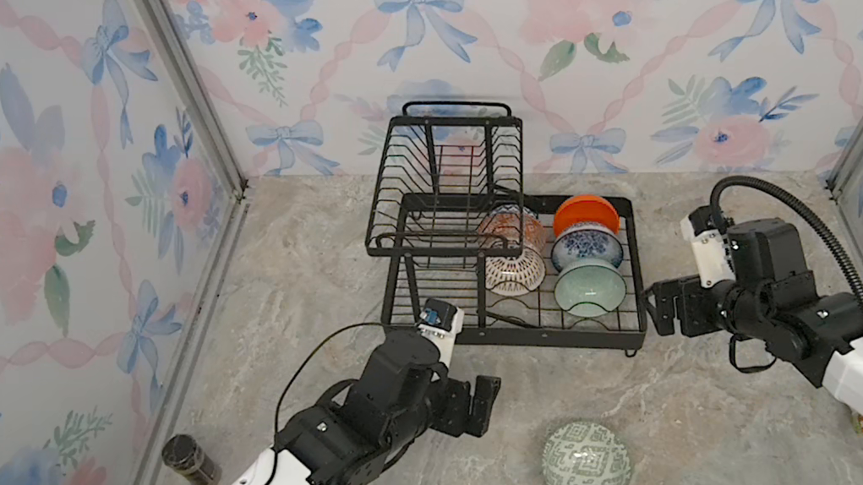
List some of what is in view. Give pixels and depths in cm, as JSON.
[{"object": "orange bowl", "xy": [581, 209], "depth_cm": 107.3}, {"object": "blue floral bowl", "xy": [586, 242], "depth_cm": 107.3}, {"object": "white patterned bowl", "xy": [520, 275], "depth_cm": 105.8}, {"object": "pale green bowl", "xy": [591, 288], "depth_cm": 100.7}, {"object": "green patterned bowl", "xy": [587, 465], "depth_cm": 87.3}]
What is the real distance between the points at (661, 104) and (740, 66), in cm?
14.4
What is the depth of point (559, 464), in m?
0.867
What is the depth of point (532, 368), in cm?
97.9
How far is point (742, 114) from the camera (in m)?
1.159
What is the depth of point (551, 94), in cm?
111.9
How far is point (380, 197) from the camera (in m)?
0.890
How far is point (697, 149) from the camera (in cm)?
121.6
